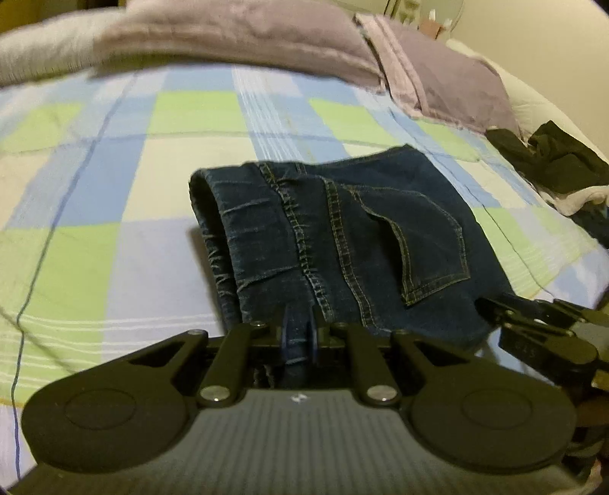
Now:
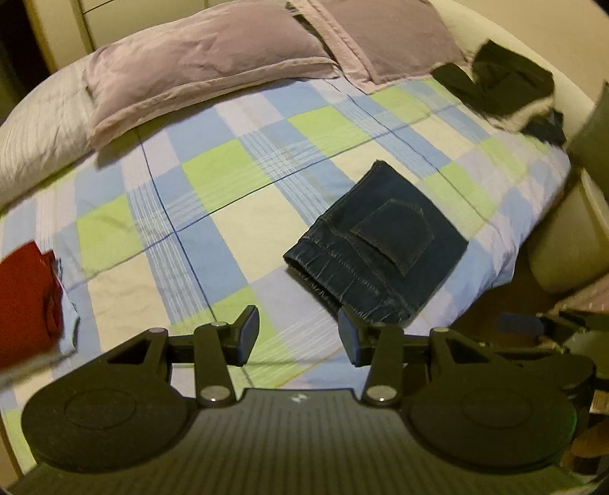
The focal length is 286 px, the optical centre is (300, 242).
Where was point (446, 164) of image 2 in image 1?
[495, 207]
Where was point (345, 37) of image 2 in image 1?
[402, 57]
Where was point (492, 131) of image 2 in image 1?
[545, 205]
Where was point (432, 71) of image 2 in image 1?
[487, 131]
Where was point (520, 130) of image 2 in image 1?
[571, 215]
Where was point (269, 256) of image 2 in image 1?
[177, 200]
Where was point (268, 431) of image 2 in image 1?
on the gripper
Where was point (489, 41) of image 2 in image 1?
[551, 122]
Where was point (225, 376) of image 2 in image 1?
on the gripper
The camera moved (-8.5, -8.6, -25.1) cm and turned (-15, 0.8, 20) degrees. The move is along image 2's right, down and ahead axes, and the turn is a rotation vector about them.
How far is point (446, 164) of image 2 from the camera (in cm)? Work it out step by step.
Match in image 1: (495, 207)
Lens distortion: too large to triangulate
Estimated depth ≈ 63.6 cm
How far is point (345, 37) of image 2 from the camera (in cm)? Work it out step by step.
Match in image 1: (402, 57)
Lens distortion: too large to triangulate
Estimated depth ≈ 75.5 cm
